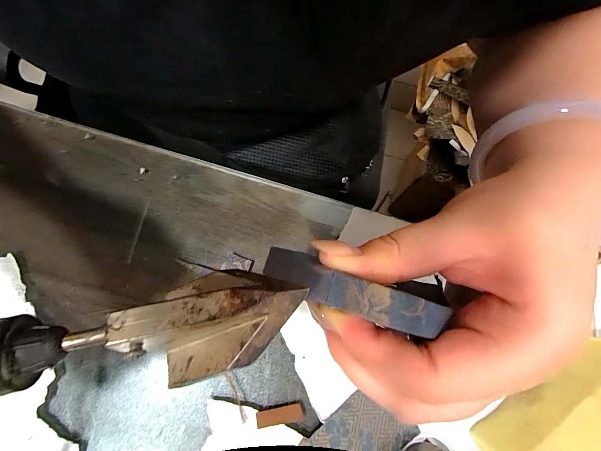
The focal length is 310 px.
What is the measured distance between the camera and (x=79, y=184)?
0.859 feet

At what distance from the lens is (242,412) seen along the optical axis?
0.209m

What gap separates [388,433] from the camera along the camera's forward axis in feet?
0.689

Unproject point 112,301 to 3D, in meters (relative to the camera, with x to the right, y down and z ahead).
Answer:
(-0.142, 0.057, 0.232)

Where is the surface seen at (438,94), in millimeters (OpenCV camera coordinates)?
(309, -295, 691)

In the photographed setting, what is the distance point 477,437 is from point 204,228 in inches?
9.62

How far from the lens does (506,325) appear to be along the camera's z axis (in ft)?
0.337

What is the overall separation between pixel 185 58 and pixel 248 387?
24.4 centimetres

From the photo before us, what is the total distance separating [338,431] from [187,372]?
147 mm

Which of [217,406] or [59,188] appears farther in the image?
[59,188]

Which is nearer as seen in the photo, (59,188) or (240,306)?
(240,306)

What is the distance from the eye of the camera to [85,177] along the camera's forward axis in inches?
10.36

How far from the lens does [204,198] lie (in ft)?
0.845

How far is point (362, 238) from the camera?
24.7 cm

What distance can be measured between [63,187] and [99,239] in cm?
5.8

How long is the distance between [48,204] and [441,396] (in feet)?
1.010

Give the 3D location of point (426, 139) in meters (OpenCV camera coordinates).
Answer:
(0.270, -0.185, 0.659)

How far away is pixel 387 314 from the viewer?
103 millimetres

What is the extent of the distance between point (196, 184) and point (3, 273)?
0.156 metres

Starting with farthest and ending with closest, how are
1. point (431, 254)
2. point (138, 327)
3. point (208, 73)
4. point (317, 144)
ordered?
point (317, 144) > point (208, 73) > point (431, 254) > point (138, 327)

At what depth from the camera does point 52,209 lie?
10.01 inches

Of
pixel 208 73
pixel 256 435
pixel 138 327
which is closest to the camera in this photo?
pixel 138 327

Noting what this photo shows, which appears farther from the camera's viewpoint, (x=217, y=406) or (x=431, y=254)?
(x=217, y=406)
